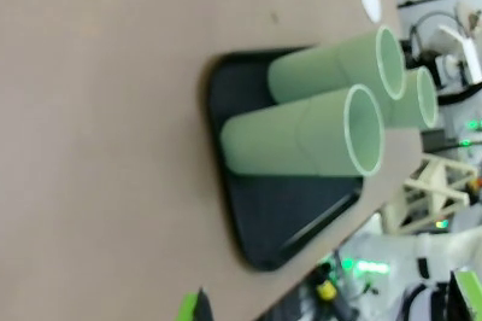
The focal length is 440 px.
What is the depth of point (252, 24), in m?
0.552
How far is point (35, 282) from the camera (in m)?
0.280
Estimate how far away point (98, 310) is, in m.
0.323
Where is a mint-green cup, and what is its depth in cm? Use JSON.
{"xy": [327, 134], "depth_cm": 39.0}
